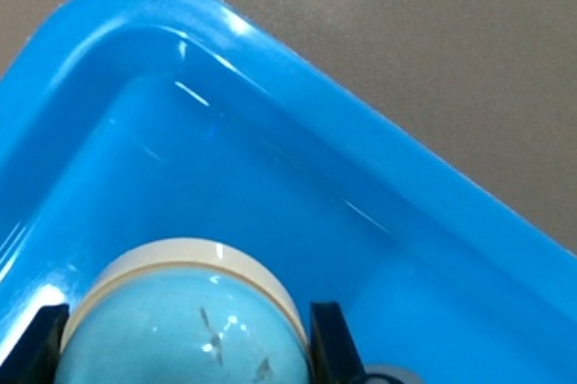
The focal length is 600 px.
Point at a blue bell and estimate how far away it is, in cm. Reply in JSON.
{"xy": [186, 349], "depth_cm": 11.9}
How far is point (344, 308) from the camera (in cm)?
19.0
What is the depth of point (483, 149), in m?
0.192
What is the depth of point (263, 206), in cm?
19.0
